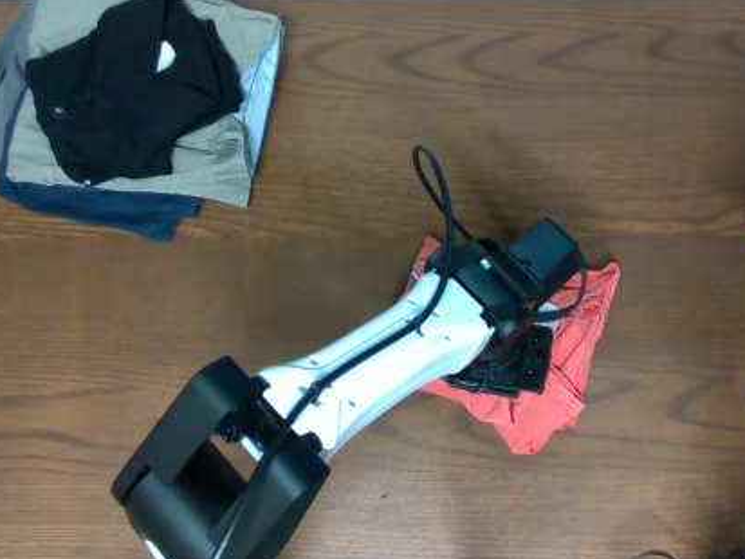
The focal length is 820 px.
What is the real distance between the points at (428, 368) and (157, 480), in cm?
17.9
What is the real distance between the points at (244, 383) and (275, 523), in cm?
7.8
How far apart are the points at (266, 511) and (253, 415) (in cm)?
5.9
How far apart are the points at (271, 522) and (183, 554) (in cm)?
6.5
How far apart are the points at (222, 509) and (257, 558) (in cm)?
3.4
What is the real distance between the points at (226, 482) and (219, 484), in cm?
0.5
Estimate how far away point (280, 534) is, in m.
0.464
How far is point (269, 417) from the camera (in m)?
0.460
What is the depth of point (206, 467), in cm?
48.1
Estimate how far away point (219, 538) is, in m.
0.450
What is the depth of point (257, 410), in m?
0.466
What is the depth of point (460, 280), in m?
0.582
